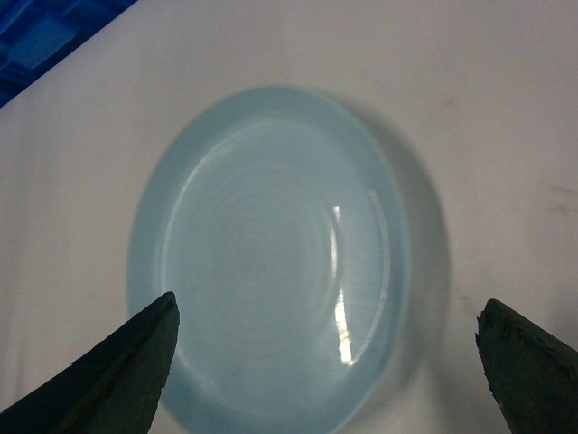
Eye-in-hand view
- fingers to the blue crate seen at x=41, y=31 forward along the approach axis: 0.343 m.
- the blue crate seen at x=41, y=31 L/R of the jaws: Left.
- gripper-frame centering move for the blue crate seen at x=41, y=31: Left: 0.275 m, up: 0.056 m.
